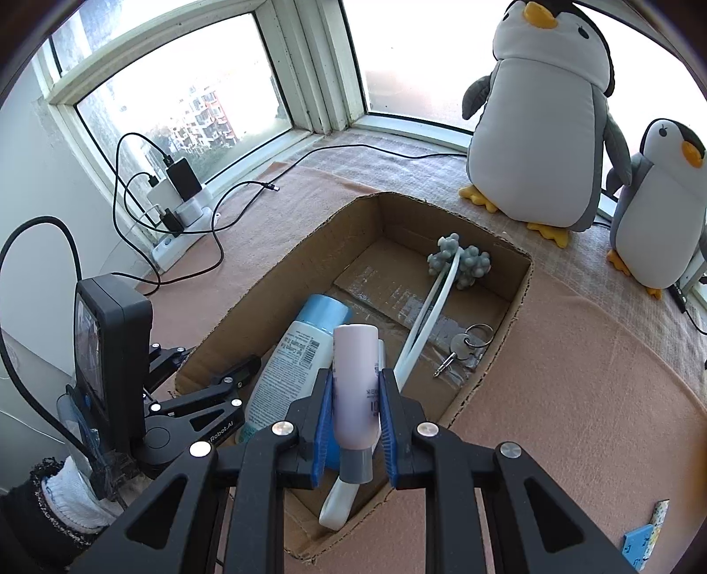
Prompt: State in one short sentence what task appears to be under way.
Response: The gripper is moving a small pale bottle into or out of a cardboard box.

Prompt: Compared with the surface at (338, 340), is the surface at (476, 232) closer to the camera? (Y/N)
Response: N

Prompt: At what distance from the camera does the surface at (452, 220) appear? Round it.
Response: About 8 inches

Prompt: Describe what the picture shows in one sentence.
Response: A black gripper holds a small bottle above an open cardboard box of assorted items, on a cloth-covered surface by windows with two plush toys and some charging cables.

Prompt: Distance of the surface at (221, 219) from the lens? Round it.
Response: About 15 inches

Prompt: Would the surface at (549, 386) be farther from the viewpoint than the grey cap at (356, 466)? (Y/N)
Response: Y

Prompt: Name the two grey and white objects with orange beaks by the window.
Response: Plush penguins

